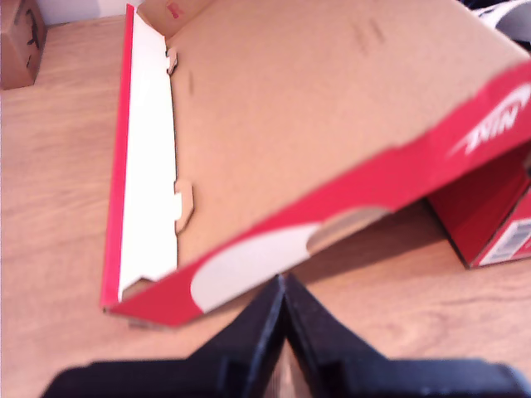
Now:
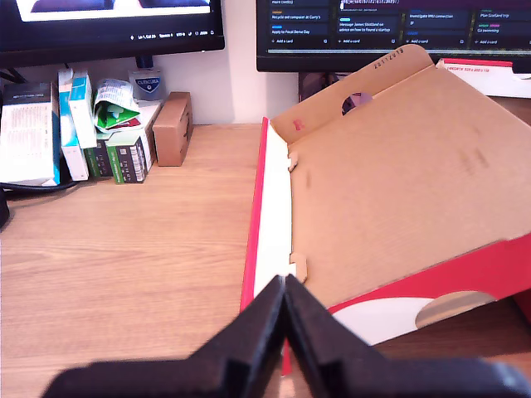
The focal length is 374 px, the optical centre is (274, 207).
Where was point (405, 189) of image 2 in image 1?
[295, 83]
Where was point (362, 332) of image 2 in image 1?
[249, 273]
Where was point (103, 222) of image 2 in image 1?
out of view
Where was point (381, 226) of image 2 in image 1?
[271, 134]
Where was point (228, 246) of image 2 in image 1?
[103, 182]
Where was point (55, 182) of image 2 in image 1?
out of view
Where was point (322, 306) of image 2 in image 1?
on the gripper
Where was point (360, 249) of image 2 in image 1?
[249, 166]
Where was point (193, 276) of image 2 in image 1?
[60, 228]
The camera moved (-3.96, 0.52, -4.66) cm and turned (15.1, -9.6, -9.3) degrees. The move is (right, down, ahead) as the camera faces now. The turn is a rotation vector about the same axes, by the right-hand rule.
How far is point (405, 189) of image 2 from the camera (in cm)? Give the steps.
Same point in image 1: (295, 83)
Lens distortion: small
Without the rotation = (295, 83) rotated by (-15.1, 9.6, 9.3) degrees = (368, 194)
Shift in x = 368 − 405 = -37 px
Pixels from centre = 368 − 274 = 94 px
Depth = (focal length × move right − pixels from centre × move ahead) ÷ shift = (374 × (-3.96) − 94 × (-4.66)) ÷ (-37) = (-1481.04 − (-438.04)) ÷ (-37) = -1043 ÷ (-37) = 28.2 cm
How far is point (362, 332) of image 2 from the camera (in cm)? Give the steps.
Same point in image 1: (249, 273)
Lens distortion: small
Without the rotation = (249, 273) rotated by (-15.1, 9.6, 9.3) degrees = (293, 382)
Shift in x = 293 − 362 = -69 px
Pixels from centre = 293 − 274 = 19 px
Depth = (focal length × move right − pixels from centre × move ahead) ÷ shift = (374 × (-3.96) − 19 × (-4.66)) ÷ (-69) = (-1481.04 − (-88.54)) ÷ (-69) = -1392.5 ÷ (-69) = 20.2 cm
